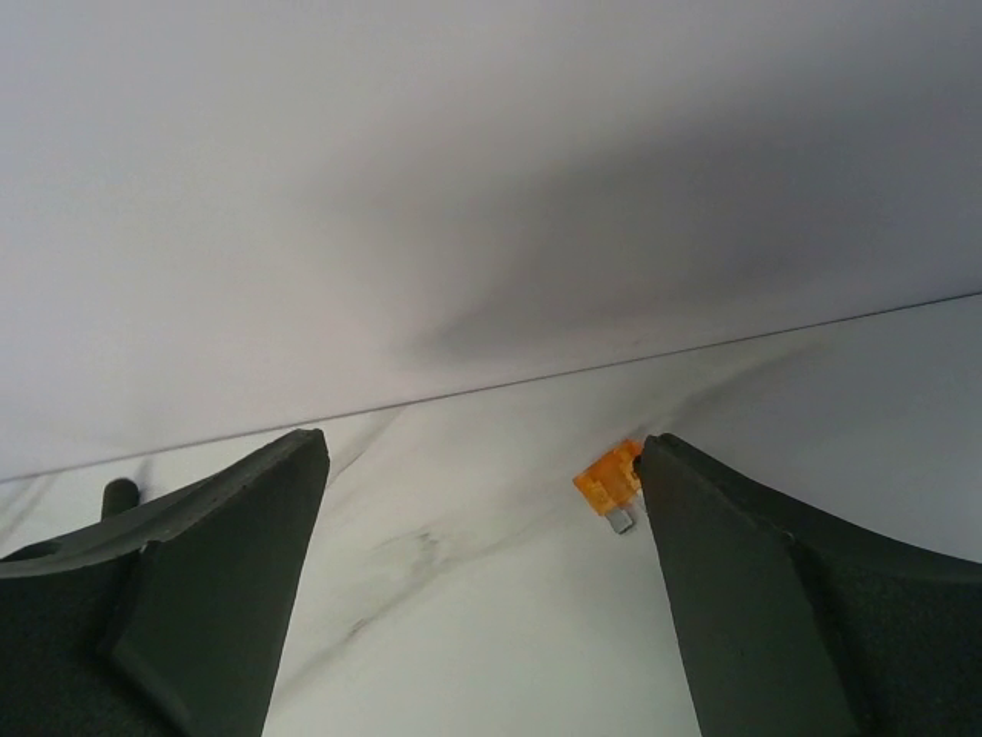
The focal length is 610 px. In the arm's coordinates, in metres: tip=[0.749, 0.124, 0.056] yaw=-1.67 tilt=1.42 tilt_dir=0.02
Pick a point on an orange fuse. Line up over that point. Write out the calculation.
Orange fuse: at (608, 482)
Going straight down, the gripper lands at: (550, 481)
Error right in the picture ≈ 0.020 m
Error up in the picture ≈ -0.005 m
Picture right, in the arm's axes = (cos(yaw), sin(yaw)) = (cos(-1.67), sin(-1.67)) = (-0.099, -0.995)
Picture up, in the arm's axes = (-sin(yaw), cos(yaw)) = (0.995, -0.099)
Move = error right × picture right + error up × picture up = 0.020 × (-0.099, -0.995) + (-0.005) × (0.995, -0.099) = (-0.007, -0.019) m
New position = tip + move = (0.749, 0.124) + (-0.007, -0.019) = (0.742, 0.105) m
Length of the move = √((-0.007)² + (-0.019)²) = 0.02025 m
Lined up already (within 0.02 m)? 0.02025 ≥ 0.02, so no
